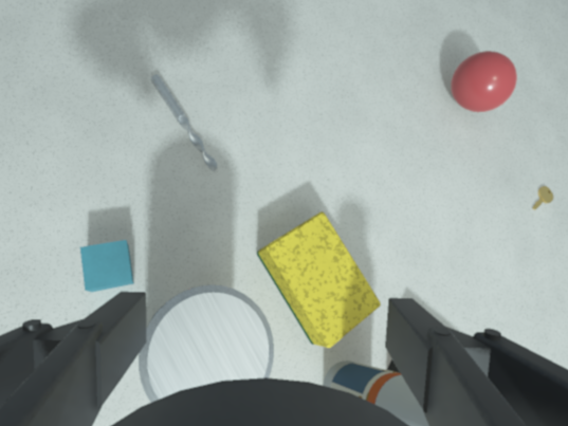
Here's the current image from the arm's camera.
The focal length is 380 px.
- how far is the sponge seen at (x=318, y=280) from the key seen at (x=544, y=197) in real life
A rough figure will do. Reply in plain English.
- 333 mm or so.
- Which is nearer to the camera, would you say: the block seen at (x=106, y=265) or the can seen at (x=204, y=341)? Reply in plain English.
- Going with the can.
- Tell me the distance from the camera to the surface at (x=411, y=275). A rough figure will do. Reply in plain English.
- Approximately 374 mm.
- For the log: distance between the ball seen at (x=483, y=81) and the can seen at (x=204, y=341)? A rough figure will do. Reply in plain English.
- About 386 mm apart.
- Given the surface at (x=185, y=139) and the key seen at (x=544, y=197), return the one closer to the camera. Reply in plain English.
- Going with the surface at (x=185, y=139).
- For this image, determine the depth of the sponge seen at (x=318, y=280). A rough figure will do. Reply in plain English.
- Approximately 304 mm.
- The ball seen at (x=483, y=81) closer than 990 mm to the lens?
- Yes
